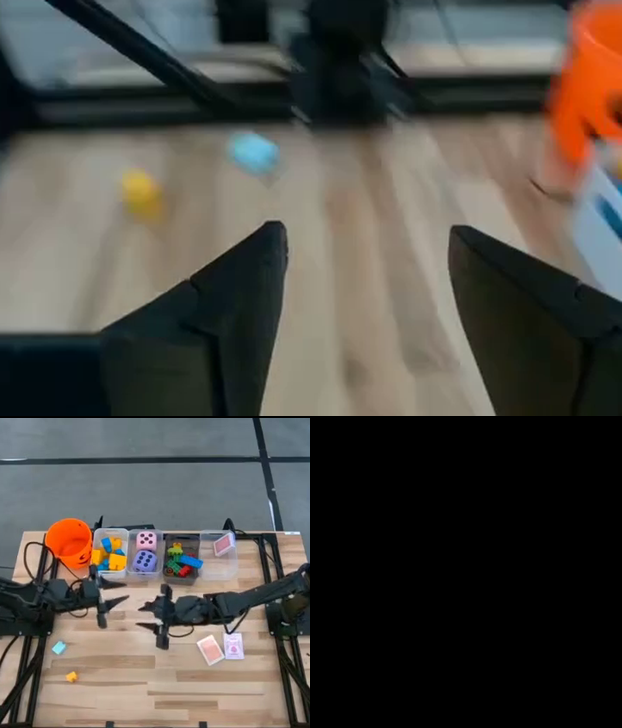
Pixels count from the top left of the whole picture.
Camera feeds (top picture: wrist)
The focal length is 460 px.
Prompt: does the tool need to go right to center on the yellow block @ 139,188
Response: no

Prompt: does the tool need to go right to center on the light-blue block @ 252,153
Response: no

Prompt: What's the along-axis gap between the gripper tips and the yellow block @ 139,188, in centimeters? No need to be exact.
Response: 27 cm

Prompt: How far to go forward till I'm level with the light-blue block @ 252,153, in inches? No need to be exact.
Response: 13 in

